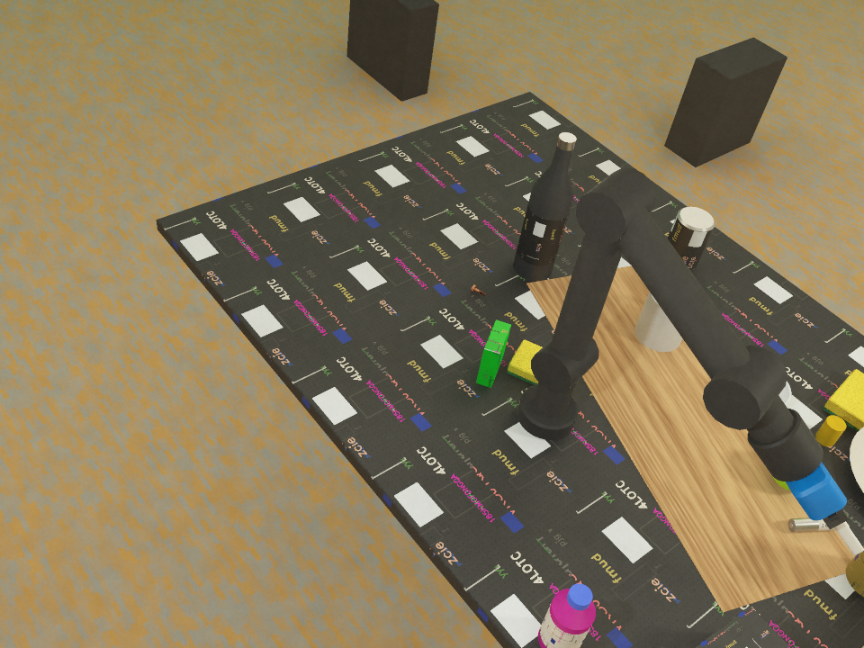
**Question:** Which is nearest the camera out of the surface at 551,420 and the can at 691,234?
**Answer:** The surface at 551,420

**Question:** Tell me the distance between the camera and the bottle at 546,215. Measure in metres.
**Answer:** 1.63 m

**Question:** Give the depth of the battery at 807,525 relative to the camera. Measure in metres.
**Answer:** 1.40 m

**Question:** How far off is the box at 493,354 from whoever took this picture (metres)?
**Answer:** 1.48 m

